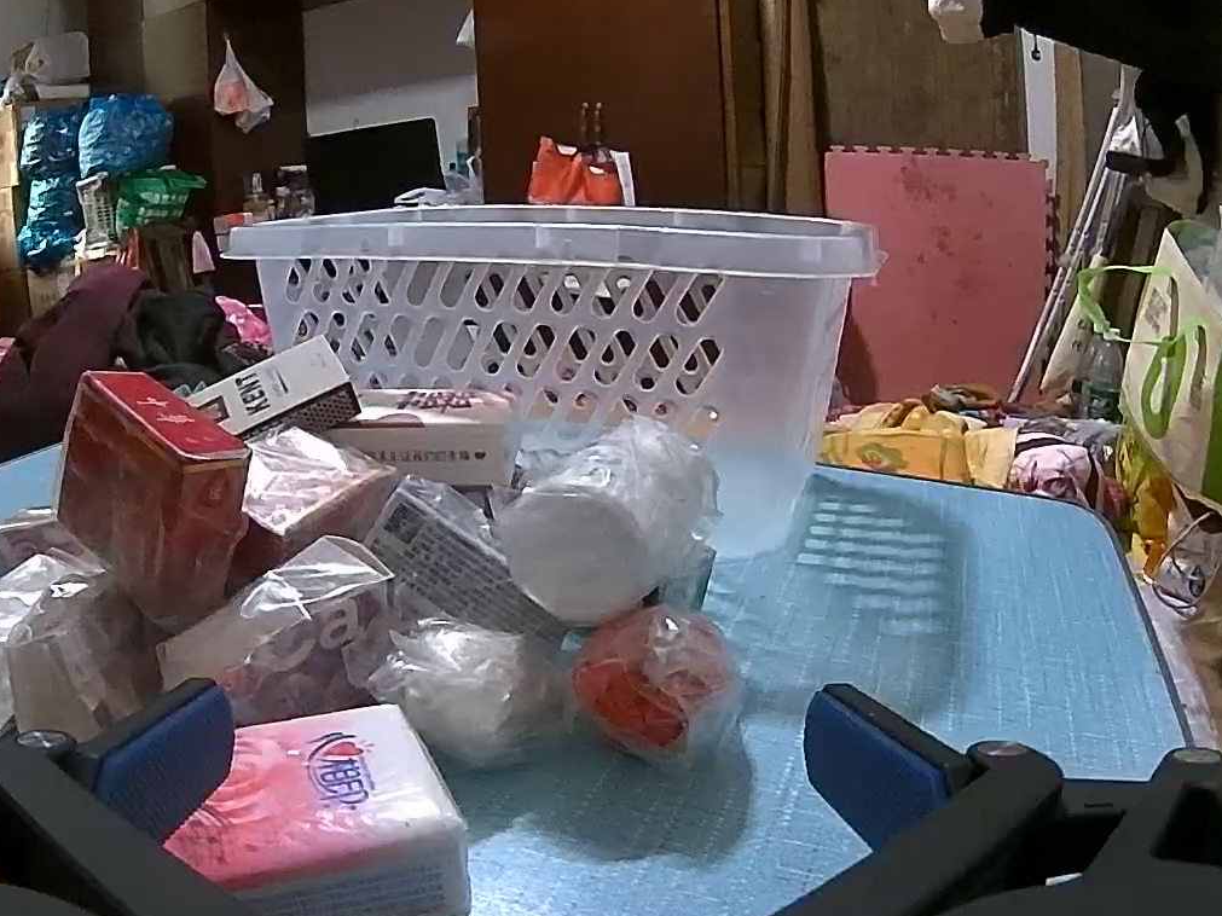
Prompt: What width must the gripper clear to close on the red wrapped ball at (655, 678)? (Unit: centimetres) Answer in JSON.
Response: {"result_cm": 4.1}

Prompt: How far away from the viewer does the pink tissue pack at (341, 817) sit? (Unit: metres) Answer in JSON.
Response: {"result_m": 0.166}

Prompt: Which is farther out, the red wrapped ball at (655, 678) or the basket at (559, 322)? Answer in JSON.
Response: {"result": "basket"}

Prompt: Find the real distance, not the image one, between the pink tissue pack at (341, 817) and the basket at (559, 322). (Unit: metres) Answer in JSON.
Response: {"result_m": 0.218}

